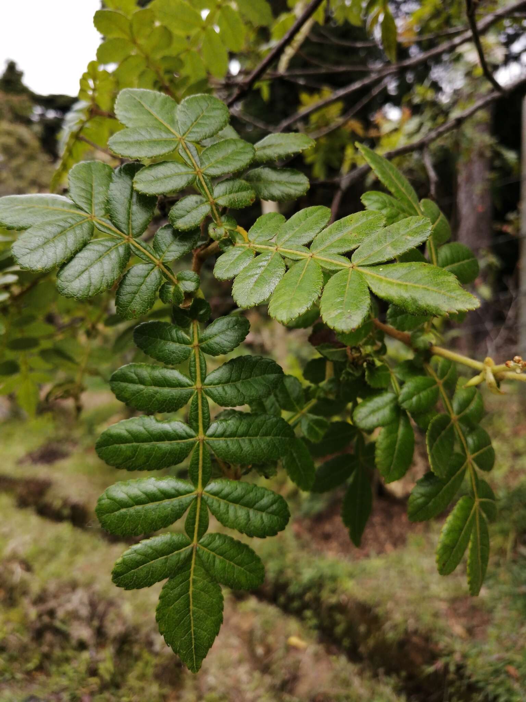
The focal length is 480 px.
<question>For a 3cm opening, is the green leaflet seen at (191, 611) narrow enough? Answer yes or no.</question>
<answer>Yes</answer>
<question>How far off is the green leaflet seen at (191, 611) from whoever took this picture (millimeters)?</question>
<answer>It's roughly 134mm from the lens.</answer>
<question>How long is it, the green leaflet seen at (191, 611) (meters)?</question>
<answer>0.032m.</answer>
